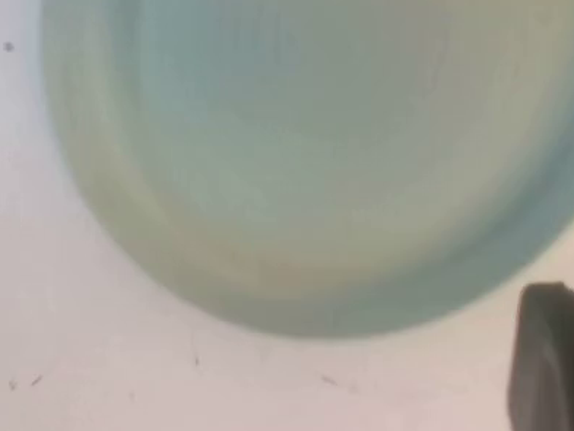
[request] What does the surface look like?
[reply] It is a pale, whitish surface with a few small dark marks.
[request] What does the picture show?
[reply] A blurry close view of a round, muted blue-green plate on a pale, marked surface, with a dark gripper part at the lower right edge.
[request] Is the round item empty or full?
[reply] The part of it in view is empty.
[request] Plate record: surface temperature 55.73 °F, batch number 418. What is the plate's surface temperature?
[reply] 55.73 °F
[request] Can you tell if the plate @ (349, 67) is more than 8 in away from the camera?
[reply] Yep.
